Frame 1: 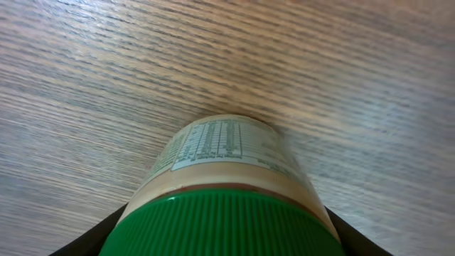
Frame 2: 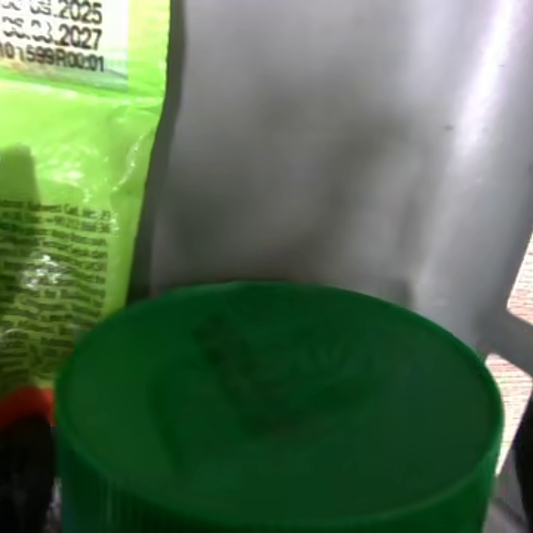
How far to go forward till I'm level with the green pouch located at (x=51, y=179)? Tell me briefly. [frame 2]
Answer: Around 10 millimeters forward.
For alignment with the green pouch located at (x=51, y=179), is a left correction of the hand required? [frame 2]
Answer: Yes
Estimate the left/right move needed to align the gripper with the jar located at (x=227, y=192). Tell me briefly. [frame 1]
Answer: 1 millimeter right, approximately.
